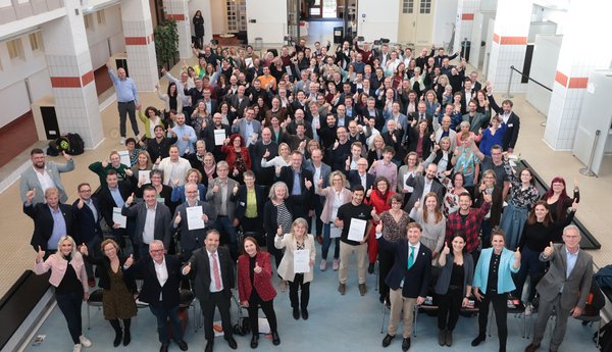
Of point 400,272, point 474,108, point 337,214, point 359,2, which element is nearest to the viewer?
point 400,272

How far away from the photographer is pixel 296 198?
287 inches

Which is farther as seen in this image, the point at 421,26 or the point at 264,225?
the point at 421,26

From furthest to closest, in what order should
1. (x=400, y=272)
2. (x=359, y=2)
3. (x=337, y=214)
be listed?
(x=359, y=2), (x=337, y=214), (x=400, y=272)

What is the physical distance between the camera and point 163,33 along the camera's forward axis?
17.5 m

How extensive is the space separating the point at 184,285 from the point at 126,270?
1.12 m

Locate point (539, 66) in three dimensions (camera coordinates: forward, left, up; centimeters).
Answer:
(1441, -650, 305)

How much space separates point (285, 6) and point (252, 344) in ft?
62.0

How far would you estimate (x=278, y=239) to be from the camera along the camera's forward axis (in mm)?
6164

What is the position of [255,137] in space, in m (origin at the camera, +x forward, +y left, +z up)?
(8.62, 0.84, 0.65)

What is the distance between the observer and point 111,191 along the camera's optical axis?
700 centimetres

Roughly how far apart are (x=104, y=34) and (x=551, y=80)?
1529 cm

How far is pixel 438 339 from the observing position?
20.6ft

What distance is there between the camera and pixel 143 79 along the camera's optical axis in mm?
16234

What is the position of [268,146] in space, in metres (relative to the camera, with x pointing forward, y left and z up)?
(8.09, 0.58, 0.46)

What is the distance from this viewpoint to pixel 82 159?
11438mm

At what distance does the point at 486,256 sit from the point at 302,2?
84.2 feet

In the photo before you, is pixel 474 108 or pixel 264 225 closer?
pixel 264 225

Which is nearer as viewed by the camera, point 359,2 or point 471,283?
point 471,283

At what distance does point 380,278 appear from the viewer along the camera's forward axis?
263 inches

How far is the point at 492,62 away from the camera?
16156 millimetres

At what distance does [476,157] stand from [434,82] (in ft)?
14.4

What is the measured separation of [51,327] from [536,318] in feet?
20.3
